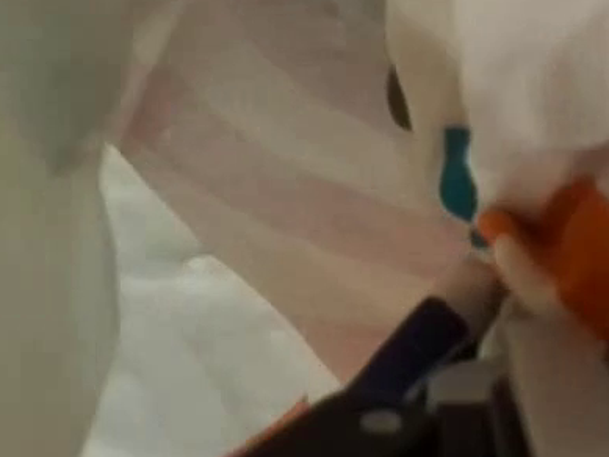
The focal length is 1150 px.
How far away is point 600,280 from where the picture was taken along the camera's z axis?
13.5 centimetres

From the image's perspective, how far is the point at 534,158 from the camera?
0.139 metres

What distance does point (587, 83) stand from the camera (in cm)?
13.3

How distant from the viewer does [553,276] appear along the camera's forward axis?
13.8cm

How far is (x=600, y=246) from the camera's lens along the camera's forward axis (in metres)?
0.135

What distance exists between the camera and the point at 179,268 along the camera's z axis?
0.998 feet
